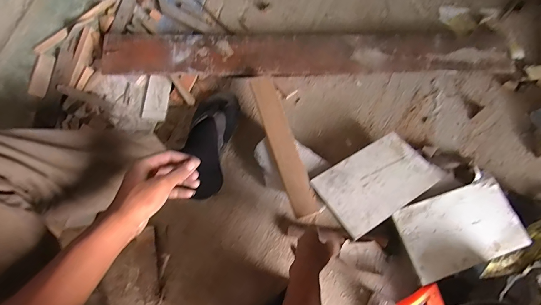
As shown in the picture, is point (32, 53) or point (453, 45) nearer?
point (32, 53)

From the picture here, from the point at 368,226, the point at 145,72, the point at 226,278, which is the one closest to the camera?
the point at 368,226

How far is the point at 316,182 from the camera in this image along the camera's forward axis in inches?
27.07

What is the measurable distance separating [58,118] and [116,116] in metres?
0.127

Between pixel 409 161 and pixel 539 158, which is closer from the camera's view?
pixel 409 161

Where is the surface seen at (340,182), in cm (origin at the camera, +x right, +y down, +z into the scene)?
(14.9, 6.4, 68.8)

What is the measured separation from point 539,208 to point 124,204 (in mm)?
844

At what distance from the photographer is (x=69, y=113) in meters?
0.792

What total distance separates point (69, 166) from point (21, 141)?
0.066 meters

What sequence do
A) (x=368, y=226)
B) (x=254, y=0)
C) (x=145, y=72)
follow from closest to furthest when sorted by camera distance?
1. (x=368, y=226)
2. (x=145, y=72)
3. (x=254, y=0)

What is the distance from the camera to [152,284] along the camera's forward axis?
68.1 centimetres

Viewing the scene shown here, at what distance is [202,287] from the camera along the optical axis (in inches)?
27.42

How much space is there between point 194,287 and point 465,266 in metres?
0.554

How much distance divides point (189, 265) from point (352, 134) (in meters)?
0.494

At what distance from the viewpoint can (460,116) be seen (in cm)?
84.7

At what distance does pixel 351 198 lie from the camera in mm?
669

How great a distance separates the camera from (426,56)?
85.1cm

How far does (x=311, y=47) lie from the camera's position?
84.8 centimetres

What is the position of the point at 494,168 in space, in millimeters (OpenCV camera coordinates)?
(557, 40, 804)

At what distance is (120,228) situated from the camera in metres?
0.379

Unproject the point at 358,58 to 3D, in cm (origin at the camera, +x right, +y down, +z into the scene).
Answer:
(23.1, -24.5, 85.0)

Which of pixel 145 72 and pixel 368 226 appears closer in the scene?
pixel 368 226

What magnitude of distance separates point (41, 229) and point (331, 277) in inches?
21.66
